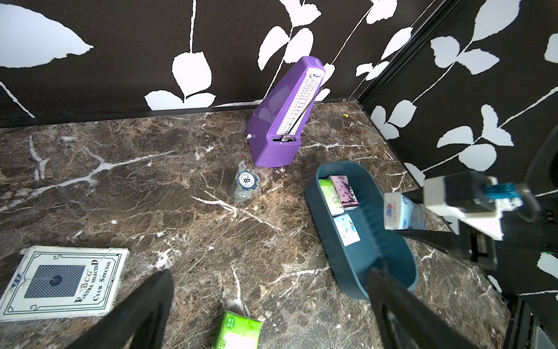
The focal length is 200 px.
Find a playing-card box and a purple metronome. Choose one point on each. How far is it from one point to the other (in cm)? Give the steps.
Playing-card box: at (60, 280), depth ≈ 21.1 cm
Purple metronome: at (280, 120), depth ≈ 35.3 cm
Offset in the image plane ≈ 31.1 cm
Depth offset = 35.3 − 21.1 = 14.2 cm
Total distance = √(offset in the image plane² + depth offset²) = √(31.1² + 14.2²) = 34.2 cm
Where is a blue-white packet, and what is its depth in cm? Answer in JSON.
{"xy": [401, 211], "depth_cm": 28.5}
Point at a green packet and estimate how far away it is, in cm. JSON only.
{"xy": [238, 331], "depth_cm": 24.5}
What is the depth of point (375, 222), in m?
0.432
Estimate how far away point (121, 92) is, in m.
0.348
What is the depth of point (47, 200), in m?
0.255
